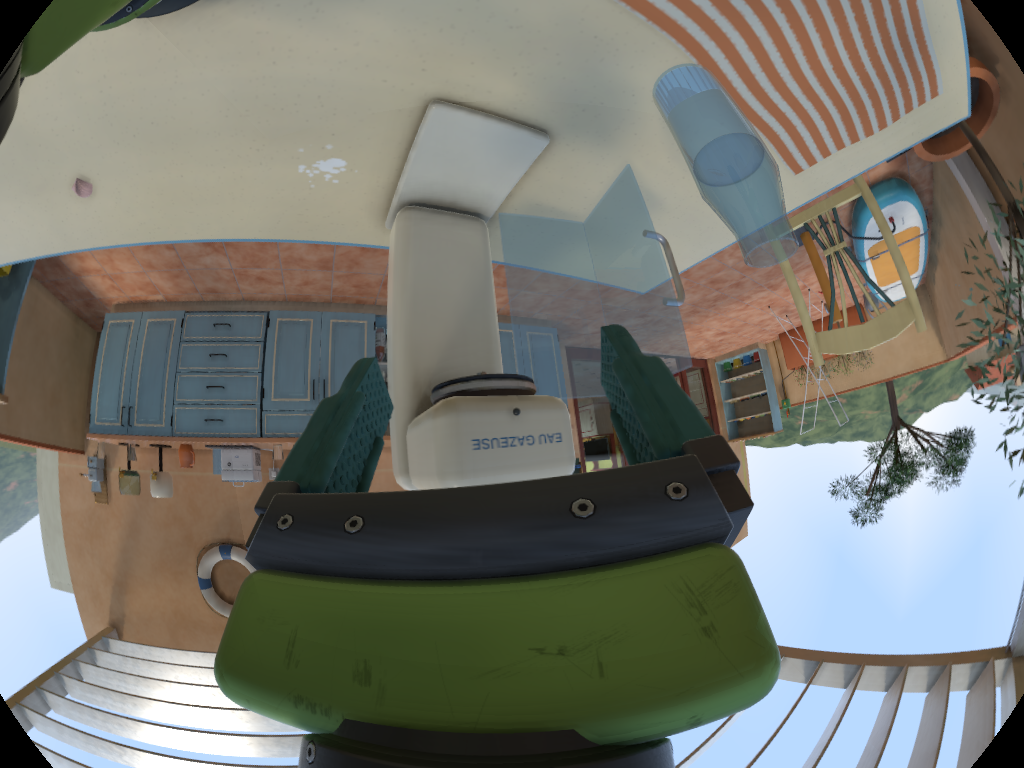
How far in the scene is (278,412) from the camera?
1750 mm

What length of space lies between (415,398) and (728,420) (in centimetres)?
548.8

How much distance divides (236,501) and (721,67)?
293.9cm

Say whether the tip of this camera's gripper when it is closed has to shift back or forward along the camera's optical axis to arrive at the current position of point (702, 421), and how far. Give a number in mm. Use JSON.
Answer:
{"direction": "back", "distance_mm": 66}

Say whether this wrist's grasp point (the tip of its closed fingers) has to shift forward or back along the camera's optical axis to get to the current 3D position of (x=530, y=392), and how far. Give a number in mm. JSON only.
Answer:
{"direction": "forward", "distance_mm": 129}

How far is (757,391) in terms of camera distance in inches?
177.04

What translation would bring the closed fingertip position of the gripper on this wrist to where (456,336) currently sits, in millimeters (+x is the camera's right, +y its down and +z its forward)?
(-47, -42, 207)

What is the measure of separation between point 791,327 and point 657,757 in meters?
5.168

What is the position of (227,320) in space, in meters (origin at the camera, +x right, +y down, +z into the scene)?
(-1.721, -0.384, 1.685)

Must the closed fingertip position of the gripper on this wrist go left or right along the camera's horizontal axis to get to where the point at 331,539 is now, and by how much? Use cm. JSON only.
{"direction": "left", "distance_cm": 2.5}

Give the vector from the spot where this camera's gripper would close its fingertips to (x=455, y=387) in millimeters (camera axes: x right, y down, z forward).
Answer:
(-31, 9, 101)

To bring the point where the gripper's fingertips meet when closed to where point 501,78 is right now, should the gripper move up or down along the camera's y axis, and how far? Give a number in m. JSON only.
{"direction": "up", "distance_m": 0.267}

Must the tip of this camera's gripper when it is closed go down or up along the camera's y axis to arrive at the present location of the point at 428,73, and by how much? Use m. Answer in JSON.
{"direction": "up", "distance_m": 0.263}

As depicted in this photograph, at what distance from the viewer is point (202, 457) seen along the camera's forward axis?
6.058ft

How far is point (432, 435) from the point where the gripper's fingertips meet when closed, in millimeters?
98

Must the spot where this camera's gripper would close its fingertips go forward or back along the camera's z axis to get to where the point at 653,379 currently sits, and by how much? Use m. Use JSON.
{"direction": "back", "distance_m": 0.047}

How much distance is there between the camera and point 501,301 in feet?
8.068

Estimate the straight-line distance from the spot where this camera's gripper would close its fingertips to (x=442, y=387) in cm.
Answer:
11.9

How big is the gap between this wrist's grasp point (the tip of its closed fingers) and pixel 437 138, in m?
0.279

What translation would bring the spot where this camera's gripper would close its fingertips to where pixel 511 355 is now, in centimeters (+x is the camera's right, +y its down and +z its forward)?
(0.6, -19.7, 241.2)
